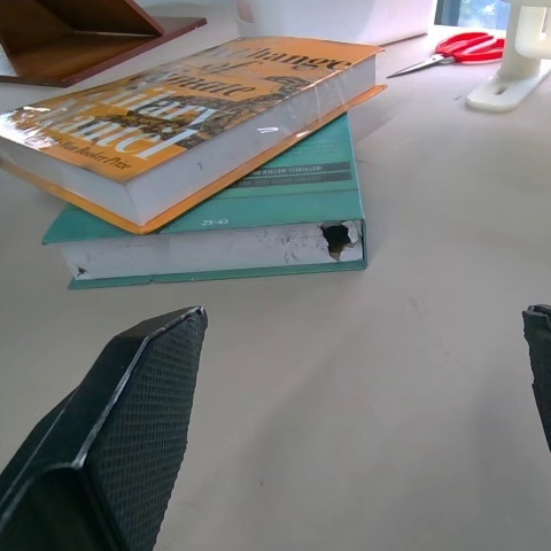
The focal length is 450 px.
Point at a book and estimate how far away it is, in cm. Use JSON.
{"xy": [136, 148], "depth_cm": 22.1}
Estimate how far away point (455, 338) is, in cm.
17.5
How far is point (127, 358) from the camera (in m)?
0.071
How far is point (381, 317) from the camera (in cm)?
18.8
